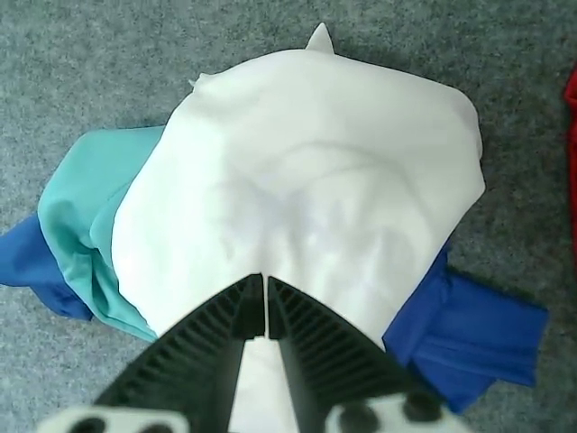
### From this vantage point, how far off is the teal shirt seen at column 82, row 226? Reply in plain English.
I'd say 237 mm.

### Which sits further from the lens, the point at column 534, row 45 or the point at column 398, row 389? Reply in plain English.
The point at column 534, row 45 sits farther back.

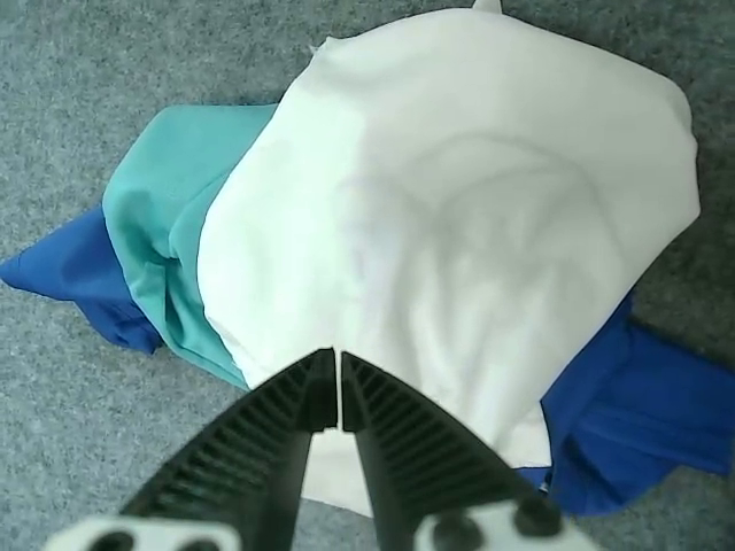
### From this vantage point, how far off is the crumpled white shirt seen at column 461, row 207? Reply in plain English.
I'd say 199 mm.

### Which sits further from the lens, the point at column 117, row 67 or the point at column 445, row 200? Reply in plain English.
The point at column 117, row 67 sits farther back.

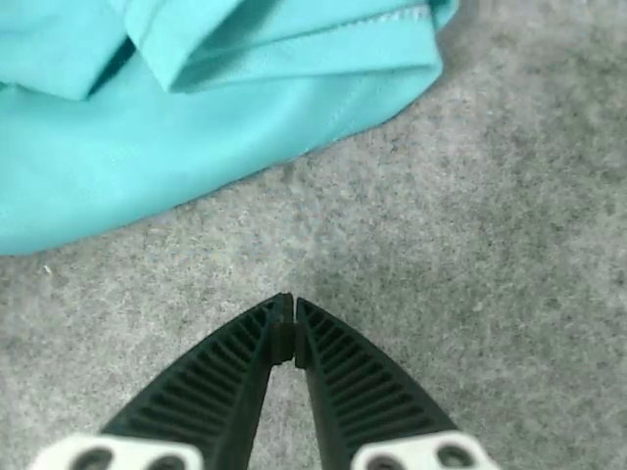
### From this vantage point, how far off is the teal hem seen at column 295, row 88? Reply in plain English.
I'd say 125 mm.

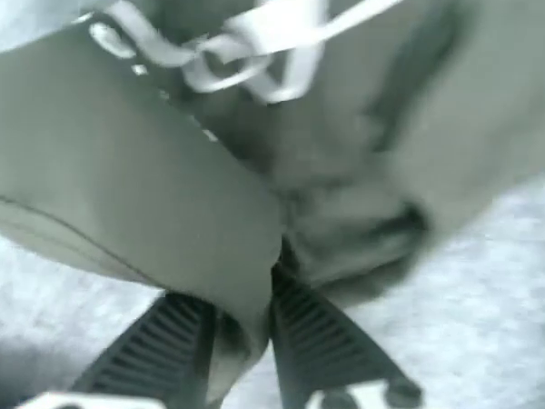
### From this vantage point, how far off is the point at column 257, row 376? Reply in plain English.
I'd say 221 mm.

